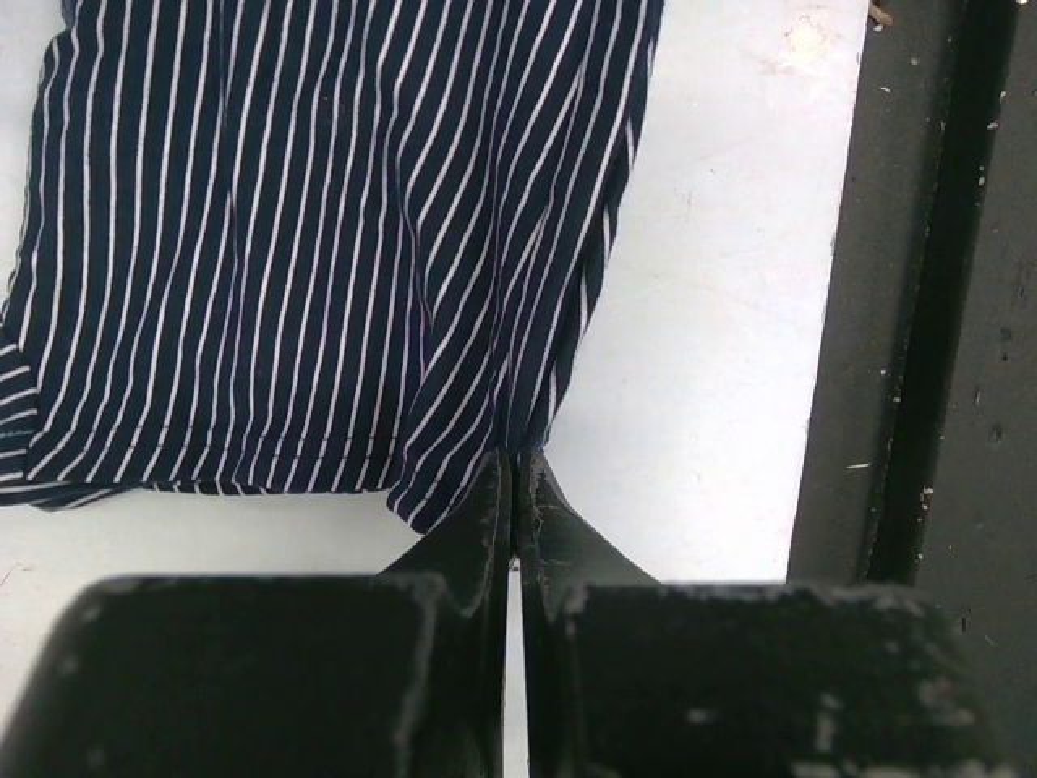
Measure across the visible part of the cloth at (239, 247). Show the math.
True span ≈ 16.2 cm
Edge pixels: (24, 235), (603, 268)
Span in pixels = √((603 − 24)² + (268 − 235)²) = 580 px
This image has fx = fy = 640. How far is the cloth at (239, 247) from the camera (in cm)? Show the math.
Distance from the camera = focal length × true span ÷ span in pixels = 640 × 16.2 ÷ 580 = 17.9 cm
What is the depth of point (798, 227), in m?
0.177
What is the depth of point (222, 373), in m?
0.183
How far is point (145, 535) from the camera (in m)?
0.206
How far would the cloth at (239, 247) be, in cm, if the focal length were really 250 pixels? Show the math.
Distance from the camera = focal length × true span ÷ span in pixels = 250 × 16.2 ÷ 580 = 7.0 cm
